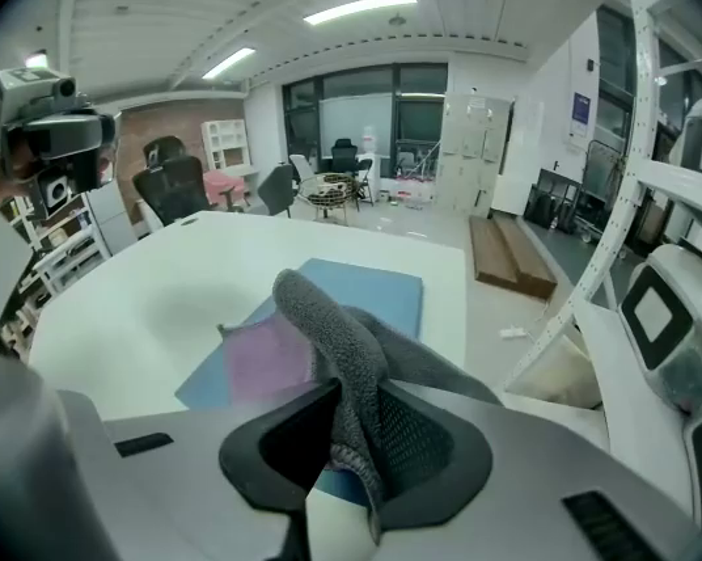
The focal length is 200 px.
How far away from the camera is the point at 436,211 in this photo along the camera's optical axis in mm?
3015

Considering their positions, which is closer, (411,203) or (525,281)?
(525,281)

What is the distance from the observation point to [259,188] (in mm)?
1422

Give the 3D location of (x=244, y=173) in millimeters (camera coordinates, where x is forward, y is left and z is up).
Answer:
(3861, 2414, 2398)

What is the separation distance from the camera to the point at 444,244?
2.060m

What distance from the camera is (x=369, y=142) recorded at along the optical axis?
115.69 inches

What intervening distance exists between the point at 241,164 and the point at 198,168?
4.139 metres

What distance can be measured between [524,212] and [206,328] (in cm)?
348.5

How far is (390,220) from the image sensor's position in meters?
2.651

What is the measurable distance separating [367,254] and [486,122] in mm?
3225

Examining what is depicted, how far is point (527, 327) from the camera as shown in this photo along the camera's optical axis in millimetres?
1059

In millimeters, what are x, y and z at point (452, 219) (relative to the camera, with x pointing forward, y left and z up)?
(2722, -1538, 935)

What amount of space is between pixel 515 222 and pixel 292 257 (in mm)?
3259

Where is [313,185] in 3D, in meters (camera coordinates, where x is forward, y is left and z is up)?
(1.816, 0.370, 0.929)

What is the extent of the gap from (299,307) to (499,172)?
3.474 meters

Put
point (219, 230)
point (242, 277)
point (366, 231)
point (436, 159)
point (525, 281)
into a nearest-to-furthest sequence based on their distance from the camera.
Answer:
point (242, 277), point (366, 231), point (219, 230), point (525, 281), point (436, 159)

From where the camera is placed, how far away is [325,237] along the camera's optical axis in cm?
33.7

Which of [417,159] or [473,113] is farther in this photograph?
[417,159]

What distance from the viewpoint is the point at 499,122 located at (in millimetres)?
1831

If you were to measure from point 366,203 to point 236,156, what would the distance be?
3.376 meters

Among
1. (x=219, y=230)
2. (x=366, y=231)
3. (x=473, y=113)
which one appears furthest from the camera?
(x=473, y=113)

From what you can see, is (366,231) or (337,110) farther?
(337,110)

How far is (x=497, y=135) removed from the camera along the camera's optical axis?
6.384 ft
